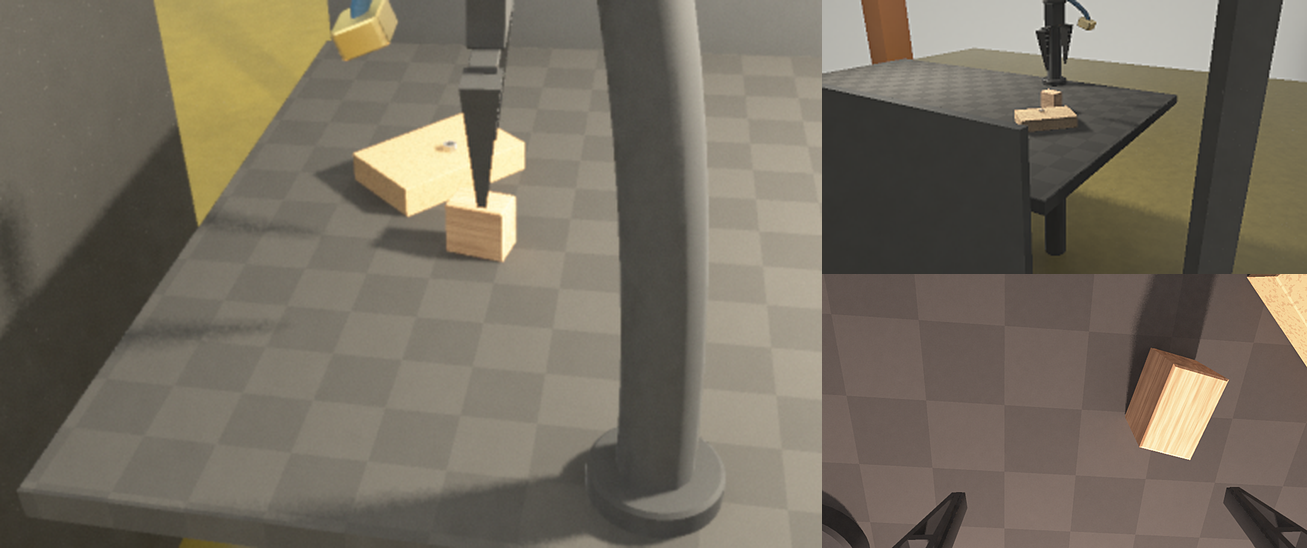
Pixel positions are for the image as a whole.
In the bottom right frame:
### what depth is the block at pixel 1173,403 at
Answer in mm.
About 184 millimetres from the camera.

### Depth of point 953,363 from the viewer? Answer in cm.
Estimated at 22.6 centimetres.

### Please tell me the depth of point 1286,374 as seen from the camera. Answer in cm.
About 23.1 centimetres.

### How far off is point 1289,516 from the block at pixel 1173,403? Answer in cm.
18.4 centimetres

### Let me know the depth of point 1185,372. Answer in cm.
The depth is 17.8 centimetres.

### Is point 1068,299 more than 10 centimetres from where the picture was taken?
Yes.

